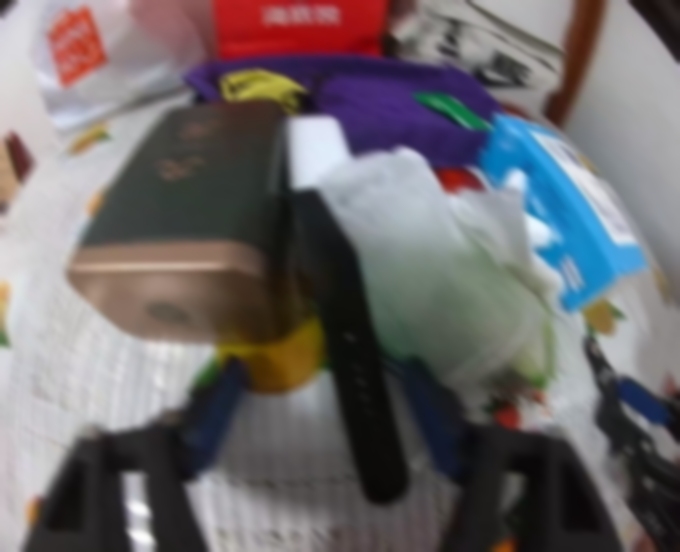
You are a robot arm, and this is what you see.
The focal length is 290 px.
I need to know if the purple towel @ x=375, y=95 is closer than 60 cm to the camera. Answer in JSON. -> {"value": true}
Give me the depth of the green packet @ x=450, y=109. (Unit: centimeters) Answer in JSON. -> {"value_cm": 27.9}
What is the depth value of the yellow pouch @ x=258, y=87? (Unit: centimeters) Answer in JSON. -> {"value_cm": 19.5}
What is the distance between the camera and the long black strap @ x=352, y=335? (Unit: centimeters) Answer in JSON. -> {"value_cm": 9.9}
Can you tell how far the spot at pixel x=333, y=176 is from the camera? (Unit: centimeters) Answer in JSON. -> {"value_cm": 10.4}
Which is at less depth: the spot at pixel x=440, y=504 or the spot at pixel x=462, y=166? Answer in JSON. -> {"value": "spot at pixel x=440, y=504"}
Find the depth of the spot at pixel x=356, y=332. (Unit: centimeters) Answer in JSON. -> {"value_cm": 9.8}
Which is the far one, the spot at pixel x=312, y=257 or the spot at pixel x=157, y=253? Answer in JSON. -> {"value": "spot at pixel x=312, y=257"}
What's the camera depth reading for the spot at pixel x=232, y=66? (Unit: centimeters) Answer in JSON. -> {"value_cm": 26.0}
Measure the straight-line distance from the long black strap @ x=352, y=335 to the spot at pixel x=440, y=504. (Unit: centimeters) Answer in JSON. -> {"value_cm": 9.0}
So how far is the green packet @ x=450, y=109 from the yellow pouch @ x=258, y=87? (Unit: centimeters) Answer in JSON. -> {"value_cm": 21.6}
